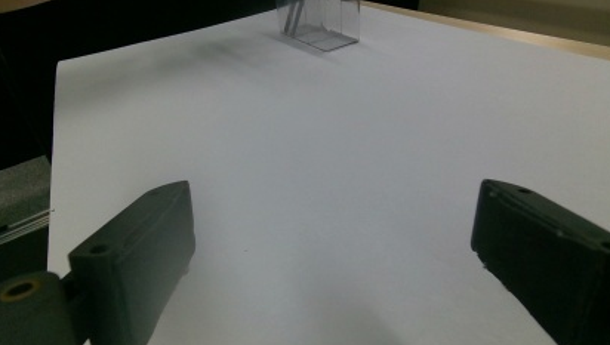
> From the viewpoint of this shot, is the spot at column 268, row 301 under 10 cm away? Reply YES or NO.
NO
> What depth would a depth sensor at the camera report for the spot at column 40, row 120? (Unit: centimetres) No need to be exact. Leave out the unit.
116
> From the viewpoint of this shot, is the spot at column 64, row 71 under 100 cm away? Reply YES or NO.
YES
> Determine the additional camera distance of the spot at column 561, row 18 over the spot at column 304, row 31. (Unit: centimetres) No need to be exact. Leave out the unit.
76
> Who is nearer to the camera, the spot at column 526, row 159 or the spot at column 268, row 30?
spot at column 526, row 159
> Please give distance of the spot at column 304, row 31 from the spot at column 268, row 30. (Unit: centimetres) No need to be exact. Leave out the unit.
11
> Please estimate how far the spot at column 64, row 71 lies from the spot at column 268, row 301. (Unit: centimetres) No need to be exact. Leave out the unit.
50
